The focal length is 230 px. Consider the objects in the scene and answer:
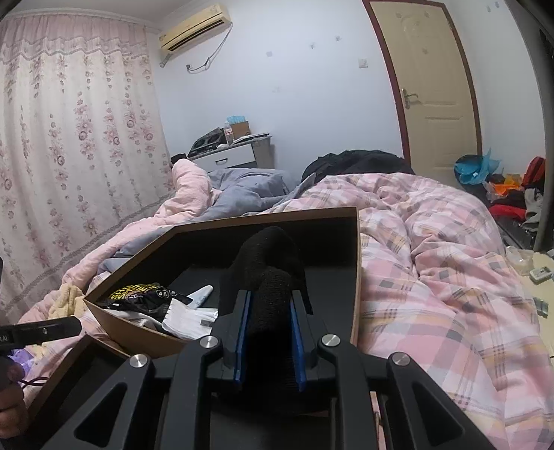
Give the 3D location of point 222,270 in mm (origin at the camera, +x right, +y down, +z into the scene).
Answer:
(-89, 75, 367)

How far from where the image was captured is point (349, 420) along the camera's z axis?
0.040 m

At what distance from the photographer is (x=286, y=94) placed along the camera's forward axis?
1.883m

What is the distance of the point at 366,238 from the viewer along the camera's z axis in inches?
16.39

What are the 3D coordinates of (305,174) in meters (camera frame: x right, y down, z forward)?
(0.134, -0.235, 1.058)

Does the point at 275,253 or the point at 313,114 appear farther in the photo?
the point at 313,114

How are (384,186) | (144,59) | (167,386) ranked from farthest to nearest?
(144,59), (384,186), (167,386)

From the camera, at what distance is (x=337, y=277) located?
285 millimetres

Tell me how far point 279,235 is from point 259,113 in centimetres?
216.0

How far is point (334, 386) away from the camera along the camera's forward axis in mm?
60

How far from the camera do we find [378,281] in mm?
256

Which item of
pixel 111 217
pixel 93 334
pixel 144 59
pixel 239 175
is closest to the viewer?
pixel 93 334

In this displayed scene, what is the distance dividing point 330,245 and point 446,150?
2172mm

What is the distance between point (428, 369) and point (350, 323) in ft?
0.345

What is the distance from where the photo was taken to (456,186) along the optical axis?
175.7cm

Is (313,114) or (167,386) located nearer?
(167,386)

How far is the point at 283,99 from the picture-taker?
190.8 centimetres

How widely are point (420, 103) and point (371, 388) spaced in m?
2.280

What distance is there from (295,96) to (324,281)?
6.634 feet

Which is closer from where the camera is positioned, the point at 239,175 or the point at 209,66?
the point at 239,175

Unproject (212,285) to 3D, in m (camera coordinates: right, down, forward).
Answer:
(-0.098, 0.091, 0.335)

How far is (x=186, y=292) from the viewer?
1.089 ft

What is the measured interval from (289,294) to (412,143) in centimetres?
220.5
